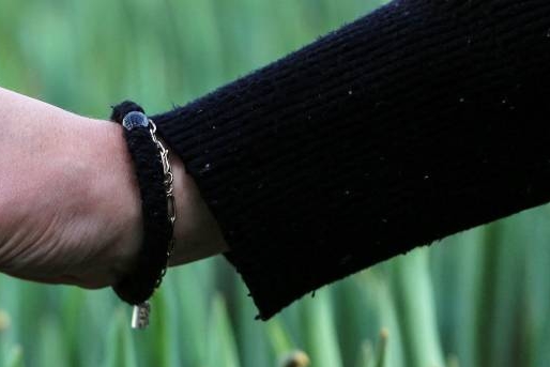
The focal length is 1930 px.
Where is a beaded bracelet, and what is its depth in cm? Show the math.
Location: (152, 209)
Edges: (137, 104), (148, 324)
Span in pixels = √((148 - 137)² + (324 - 104)²) = 220 px
Physical span ≈ 8.0 cm
Distance from the camera = focal length × physical span / span in pixels = 1930 × 8.0 / 220 = 70.2 cm
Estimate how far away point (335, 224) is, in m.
0.702
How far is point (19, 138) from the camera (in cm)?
67.3
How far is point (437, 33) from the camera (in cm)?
67.9
